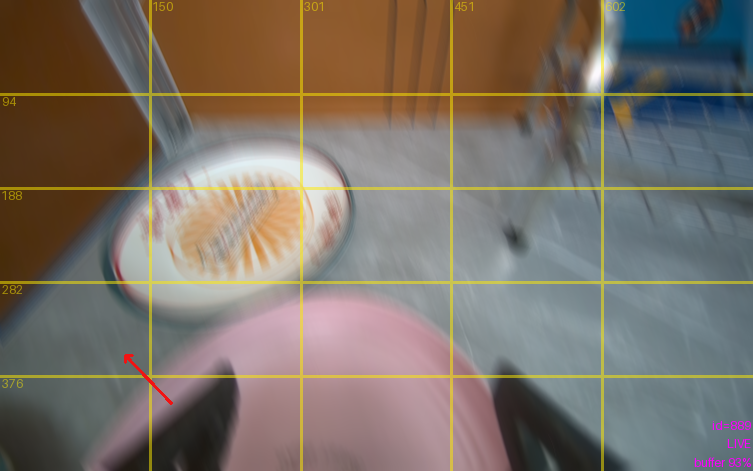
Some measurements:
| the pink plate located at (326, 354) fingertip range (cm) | 8.5 |
